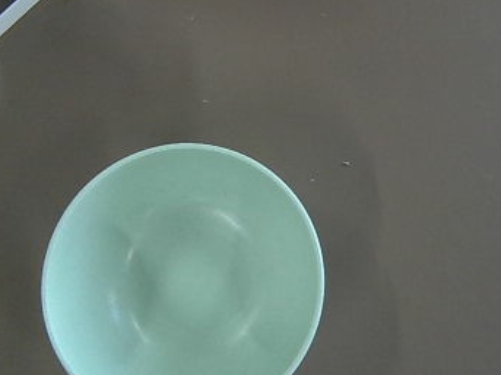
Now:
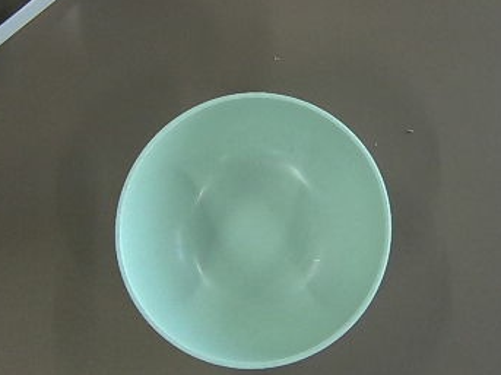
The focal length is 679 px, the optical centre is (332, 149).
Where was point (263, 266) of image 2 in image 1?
[205, 315]
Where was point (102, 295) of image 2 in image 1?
[43, 360]
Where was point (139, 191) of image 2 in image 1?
[64, 255]
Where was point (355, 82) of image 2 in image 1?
[287, 118]
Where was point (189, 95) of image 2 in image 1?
[118, 146]
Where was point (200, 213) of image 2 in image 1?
[137, 267]
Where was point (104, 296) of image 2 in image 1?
[44, 361]
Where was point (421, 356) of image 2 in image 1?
out of view
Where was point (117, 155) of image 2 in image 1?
[48, 214]
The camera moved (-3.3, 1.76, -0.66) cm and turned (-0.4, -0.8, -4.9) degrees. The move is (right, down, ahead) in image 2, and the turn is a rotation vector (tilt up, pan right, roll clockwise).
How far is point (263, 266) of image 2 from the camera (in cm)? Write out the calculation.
In image 1: (205, 315)
Lens distortion: small
With the camera's turn undone = (205, 315) rotated by (0.4, 0.8, 4.9) degrees = (202, 299)
Parallax in x = 202 - 263 = -61 px
Pixels from centre = 202 - 332 = -130 px
Depth = (focal length * move right - pixels from centre * move ahead) / parallax = (679 * (-3.3) - (-130) * (-0.66)) / (-61) = (-2240.7 - 85.8) / (-61) = -2326.5 / (-61) = 38.1 cm
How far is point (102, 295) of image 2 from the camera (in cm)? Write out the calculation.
In image 1: (43, 360)
Lens distortion: small
With the camera's turn undone = (43, 360) rotated by (0.4, 0.8, 4.9) degrees = (38, 329)
Parallax in x = 38 - 102 = -64 px
Pixels from centre = 38 - 332 = -294 px
Depth = (focal length * move right - pixels from centre * move ahead) / parallax = (679 * (-3.3) - (-294) * (-0.66)) / (-64) = (-2240.7 - 194.04) / (-64) = -2434.74 / (-64) = 38.0 cm
